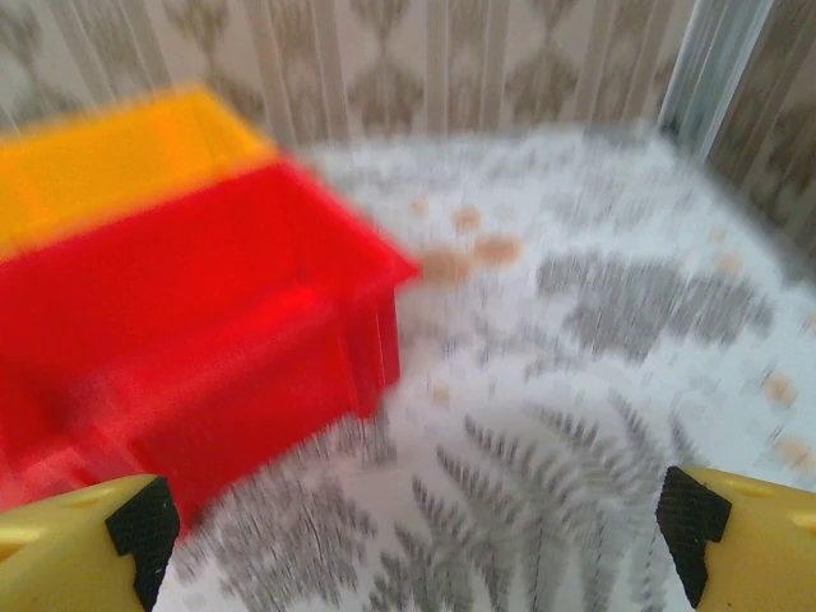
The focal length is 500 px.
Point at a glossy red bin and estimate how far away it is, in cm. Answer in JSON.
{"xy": [182, 338], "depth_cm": 27.0}
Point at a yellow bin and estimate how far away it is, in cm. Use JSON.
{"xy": [74, 175], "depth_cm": 29.9}
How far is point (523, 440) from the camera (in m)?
0.226
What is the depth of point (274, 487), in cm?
21.3
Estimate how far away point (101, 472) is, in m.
0.146
